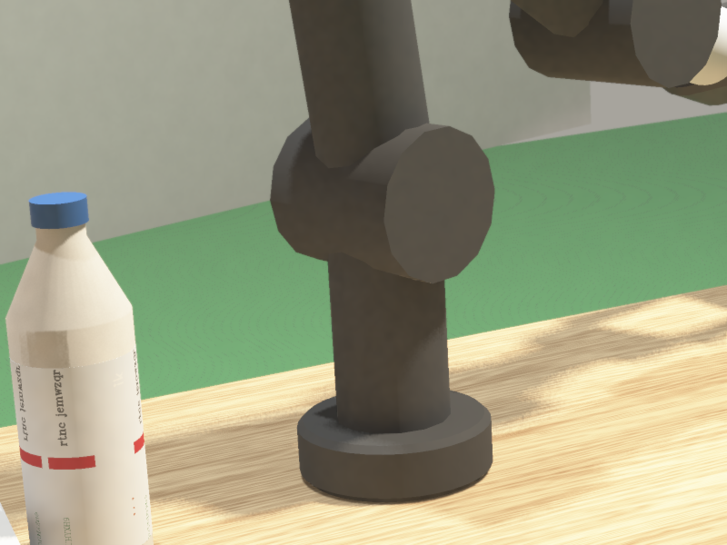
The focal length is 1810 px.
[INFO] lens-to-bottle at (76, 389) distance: 0.9 m.
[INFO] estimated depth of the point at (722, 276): 4.5 m.
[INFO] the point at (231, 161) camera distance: 5.6 m.
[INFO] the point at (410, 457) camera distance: 1.0 m.
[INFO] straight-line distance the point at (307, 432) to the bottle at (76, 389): 0.2 m.
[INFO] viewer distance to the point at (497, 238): 5.0 m.
